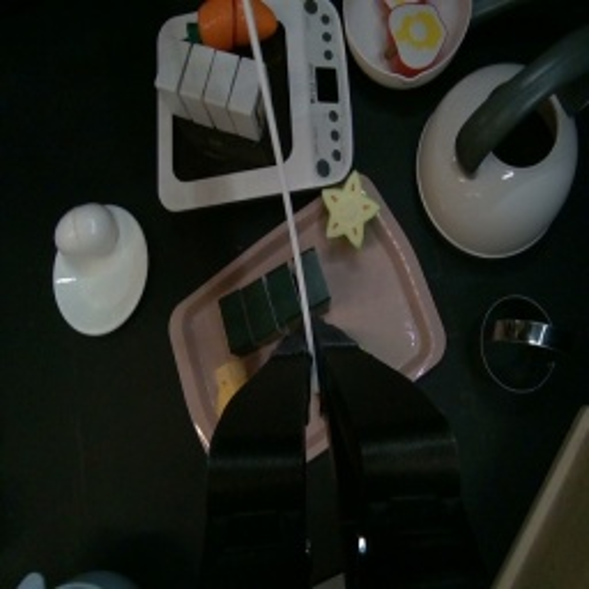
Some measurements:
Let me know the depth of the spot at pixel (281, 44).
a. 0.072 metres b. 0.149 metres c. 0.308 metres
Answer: c. 0.308 metres
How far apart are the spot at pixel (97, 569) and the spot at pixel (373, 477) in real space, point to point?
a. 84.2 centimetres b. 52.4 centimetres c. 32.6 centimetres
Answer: c. 32.6 centimetres
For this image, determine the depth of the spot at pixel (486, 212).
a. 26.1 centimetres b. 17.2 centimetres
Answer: a. 26.1 centimetres
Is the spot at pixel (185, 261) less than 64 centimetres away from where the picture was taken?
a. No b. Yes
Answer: b. Yes
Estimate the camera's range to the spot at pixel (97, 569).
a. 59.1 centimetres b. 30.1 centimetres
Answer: b. 30.1 centimetres
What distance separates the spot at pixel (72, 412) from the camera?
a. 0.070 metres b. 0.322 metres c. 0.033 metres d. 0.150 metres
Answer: b. 0.322 metres
